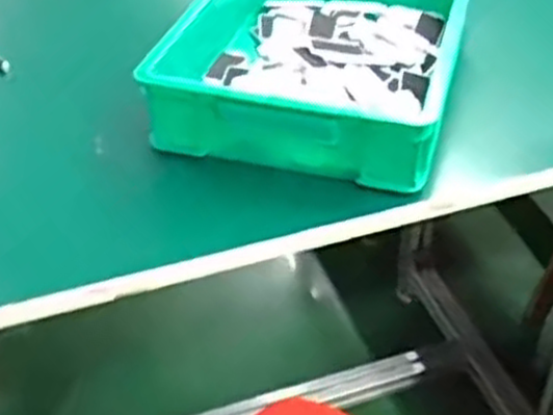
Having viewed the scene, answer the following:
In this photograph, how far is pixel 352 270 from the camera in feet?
4.897

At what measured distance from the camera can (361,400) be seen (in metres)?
1.313

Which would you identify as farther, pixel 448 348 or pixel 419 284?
pixel 419 284

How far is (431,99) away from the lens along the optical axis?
68.4 centimetres

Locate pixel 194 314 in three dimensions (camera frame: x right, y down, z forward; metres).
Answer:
(-0.149, 0.196, 1.512)

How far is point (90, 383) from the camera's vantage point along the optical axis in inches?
57.65

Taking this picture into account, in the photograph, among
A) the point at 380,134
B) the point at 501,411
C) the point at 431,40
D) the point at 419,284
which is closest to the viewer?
the point at 380,134

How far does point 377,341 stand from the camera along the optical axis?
4.967 feet

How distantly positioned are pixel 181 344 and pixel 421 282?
450mm

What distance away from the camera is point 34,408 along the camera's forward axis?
1.411 m

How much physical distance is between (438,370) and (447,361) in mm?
22

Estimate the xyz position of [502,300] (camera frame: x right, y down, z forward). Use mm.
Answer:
(440, 179, 1602)

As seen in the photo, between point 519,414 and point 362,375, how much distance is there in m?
0.249

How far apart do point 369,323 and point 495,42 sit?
2.142 ft

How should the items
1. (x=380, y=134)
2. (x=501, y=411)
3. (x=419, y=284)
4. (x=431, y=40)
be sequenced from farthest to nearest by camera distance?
1. (x=419, y=284)
2. (x=501, y=411)
3. (x=431, y=40)
4. (x=380, y=134)

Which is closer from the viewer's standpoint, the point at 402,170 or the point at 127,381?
the point at 402,170

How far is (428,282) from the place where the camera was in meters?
1.424

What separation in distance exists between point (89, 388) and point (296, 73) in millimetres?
887

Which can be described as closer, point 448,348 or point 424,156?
point 424,156

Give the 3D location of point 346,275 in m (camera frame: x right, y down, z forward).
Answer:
(0.128, 0.123, 1.498)

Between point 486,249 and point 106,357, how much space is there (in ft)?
2.436

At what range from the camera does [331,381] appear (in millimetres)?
1339

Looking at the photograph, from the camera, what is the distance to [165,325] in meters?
1.502
